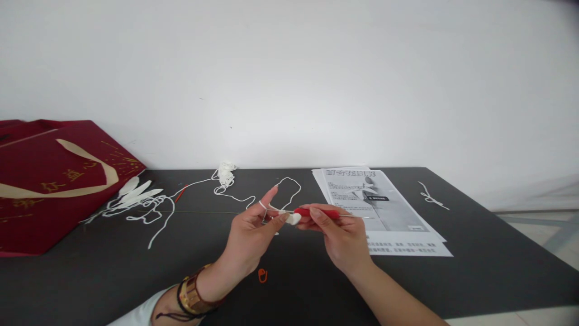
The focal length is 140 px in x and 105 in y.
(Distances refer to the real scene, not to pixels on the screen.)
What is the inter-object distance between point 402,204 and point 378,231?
0.139m

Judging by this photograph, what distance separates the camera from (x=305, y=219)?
0.210 metres

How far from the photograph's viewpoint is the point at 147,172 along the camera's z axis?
441 mm

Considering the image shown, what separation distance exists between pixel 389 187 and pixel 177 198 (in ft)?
2.011

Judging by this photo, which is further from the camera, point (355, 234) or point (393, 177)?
point (393, 177)

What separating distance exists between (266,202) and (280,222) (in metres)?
0.044

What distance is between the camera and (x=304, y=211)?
8.36 inches

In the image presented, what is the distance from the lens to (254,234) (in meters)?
0.176

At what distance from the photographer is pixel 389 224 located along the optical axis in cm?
32.8

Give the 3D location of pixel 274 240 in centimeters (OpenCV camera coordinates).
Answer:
(-2.9, 25.2, 33.5)

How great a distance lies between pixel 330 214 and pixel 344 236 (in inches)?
1.44

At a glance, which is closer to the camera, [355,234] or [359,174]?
[355,234]

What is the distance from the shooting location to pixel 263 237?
0.573 ft

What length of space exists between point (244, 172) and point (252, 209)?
0.902ft

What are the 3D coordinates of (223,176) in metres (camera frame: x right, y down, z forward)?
(-0.189, 0.056, 0.416)

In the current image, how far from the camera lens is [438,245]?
29.4 centimetres

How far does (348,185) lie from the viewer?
42.4 cm

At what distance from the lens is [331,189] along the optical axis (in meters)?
0.408

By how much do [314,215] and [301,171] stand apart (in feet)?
0.916

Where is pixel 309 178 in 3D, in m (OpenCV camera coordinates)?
(0.075, 0.070, 0.445)
